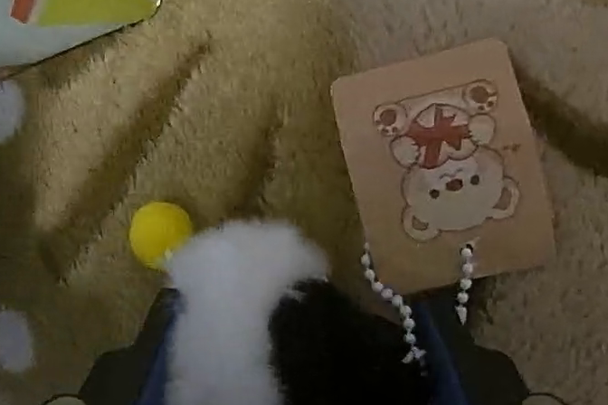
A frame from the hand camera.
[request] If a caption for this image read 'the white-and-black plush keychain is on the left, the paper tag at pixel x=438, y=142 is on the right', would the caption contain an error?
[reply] No.
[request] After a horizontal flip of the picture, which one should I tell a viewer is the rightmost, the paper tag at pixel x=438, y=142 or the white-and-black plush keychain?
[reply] The white-and-black plush keychain.
